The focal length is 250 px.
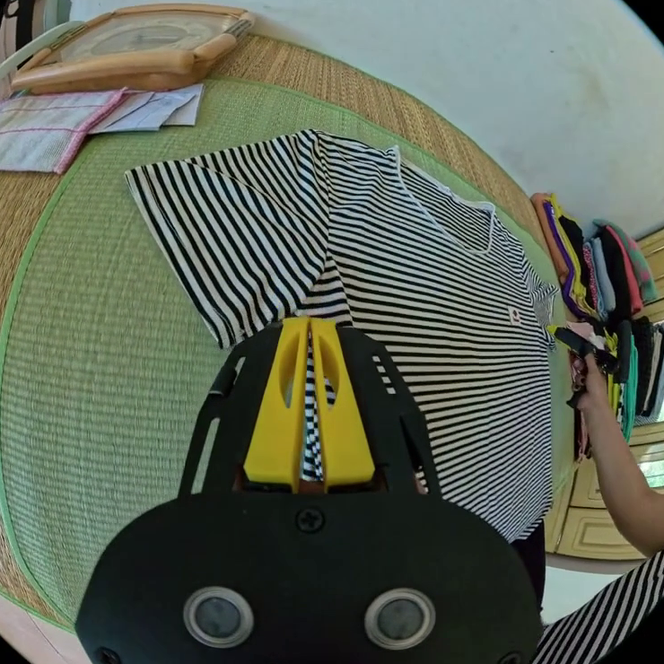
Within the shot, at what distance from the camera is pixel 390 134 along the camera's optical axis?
36.6cm

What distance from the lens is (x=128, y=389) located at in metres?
0.15

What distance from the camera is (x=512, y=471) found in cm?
33.6

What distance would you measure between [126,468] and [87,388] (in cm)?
6.7

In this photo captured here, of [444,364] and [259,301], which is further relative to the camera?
[444,364]

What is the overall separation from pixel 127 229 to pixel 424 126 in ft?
2.00

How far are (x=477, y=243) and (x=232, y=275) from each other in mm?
421

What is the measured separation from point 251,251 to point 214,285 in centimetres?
4.6

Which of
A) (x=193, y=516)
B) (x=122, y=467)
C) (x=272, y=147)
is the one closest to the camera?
(x=193, y=516)

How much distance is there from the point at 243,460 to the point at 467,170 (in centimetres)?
68.6

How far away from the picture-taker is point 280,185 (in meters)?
0.23

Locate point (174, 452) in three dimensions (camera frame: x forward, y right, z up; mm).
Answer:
(152, -115, -90)

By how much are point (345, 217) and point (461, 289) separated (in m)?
0.20

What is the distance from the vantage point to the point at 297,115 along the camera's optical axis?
11.00 inches

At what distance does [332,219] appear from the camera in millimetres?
255

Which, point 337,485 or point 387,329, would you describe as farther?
point 387,329

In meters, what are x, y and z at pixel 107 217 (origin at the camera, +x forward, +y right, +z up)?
(0.154, -0.196, 0.102)

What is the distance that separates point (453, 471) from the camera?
268 millimetres

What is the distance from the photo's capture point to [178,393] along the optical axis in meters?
0.16

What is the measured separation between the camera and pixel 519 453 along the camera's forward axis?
1.154 ft

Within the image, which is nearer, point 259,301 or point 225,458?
point 225,458

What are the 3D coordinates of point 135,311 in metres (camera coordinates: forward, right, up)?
(0.158, -0.151, 0.016)

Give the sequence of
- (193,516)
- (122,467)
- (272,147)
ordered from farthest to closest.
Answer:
(272,147) > (122,467) > (193,516)
